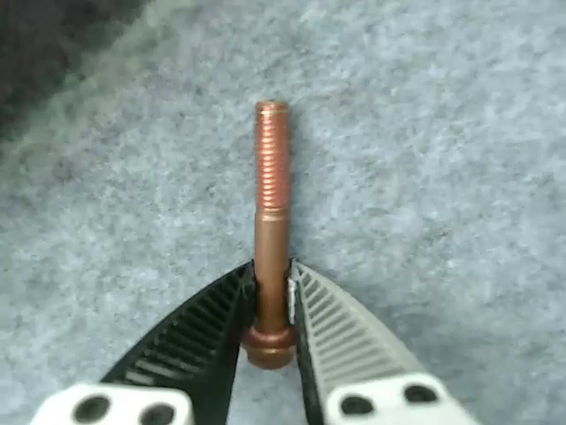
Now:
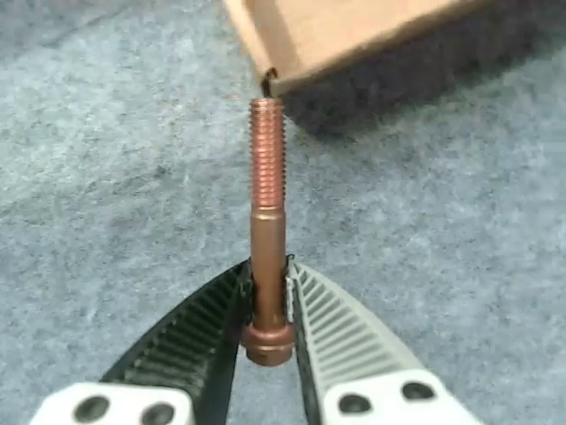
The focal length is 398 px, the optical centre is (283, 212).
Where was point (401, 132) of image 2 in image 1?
[46, 141]
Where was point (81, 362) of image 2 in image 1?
out of view
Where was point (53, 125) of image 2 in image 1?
out of view
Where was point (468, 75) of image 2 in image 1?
[93, 28]
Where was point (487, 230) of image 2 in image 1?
[229, 236]
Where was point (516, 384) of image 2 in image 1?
hidden
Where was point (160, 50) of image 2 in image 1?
out of view
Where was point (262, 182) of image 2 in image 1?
moved
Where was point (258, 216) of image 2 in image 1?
moved
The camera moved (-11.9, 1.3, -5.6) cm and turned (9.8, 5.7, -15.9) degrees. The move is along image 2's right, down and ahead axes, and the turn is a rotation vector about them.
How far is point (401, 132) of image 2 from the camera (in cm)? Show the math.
Same point in image 1: (46, 141)
Lens distortion: small
Without the rotation = (46, 141) rotated by (-9.8, -5.7, 15.9) degrees = (19, 137)
Disparity in x = 19 - 401 = -382 px
Pixels from centre = 19 - 283 = -264 px
Depth = (focal length · move right - pixels from centre · move ahead) / disparity = (398 · (-11.9) - (-264) · (-5.6)) / (-382) = (-4736.2 - 1478.4) / (-382) = -6214.6 / (-382) = 16.3 cm
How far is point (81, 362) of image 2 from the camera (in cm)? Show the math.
Same point in image 1: out of view, so can't triangulate
Depth ≈ 17.7 cm
